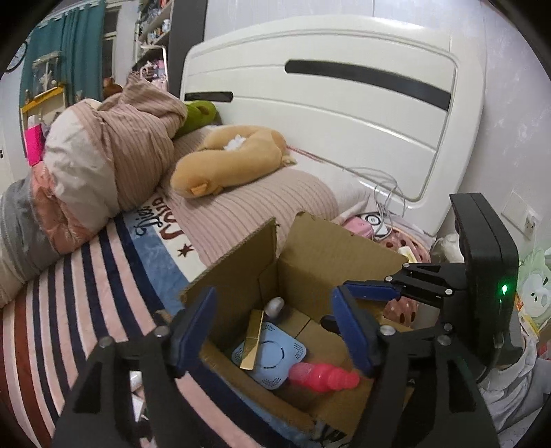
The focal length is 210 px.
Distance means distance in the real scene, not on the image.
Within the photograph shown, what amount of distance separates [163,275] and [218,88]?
90.4 centimetres

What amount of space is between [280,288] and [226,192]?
26.5cm

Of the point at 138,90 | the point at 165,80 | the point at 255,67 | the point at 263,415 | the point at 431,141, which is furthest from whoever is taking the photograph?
the point at 165,80

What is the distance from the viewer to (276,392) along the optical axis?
22.9cm

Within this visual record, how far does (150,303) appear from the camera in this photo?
327 mm

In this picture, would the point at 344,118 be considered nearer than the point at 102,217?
No

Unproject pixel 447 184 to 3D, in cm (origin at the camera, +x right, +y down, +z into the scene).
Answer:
(43.0, -12.1, 38.5)

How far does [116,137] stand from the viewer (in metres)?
0.372

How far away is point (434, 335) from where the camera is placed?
0.320ft

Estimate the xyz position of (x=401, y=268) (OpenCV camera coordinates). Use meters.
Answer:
(0.140, 0.039, 0.200)

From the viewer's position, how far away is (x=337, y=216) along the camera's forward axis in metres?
0.442

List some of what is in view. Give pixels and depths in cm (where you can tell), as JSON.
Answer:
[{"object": "pink ribbed bottle", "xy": [324, 376]}, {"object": "open cardboard box", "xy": [320, 262], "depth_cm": 24.6}, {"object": "gold bar-shaped box", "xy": [253, 341], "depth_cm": 25.1}, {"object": "striped blanket", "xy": [86, 296]}, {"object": "white headboard", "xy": [344, 114], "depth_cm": 51.1}, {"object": "tan plush toy", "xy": [227, 162], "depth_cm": 44.9}]

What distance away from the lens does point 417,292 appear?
0.155 meters

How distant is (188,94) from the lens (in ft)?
3.323

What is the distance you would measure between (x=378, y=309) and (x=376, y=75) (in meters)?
0.561

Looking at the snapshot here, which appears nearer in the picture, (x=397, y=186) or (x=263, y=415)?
(x=263, y=415)

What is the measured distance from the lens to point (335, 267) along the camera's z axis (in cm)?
23.7

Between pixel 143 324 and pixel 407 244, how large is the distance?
584 mm
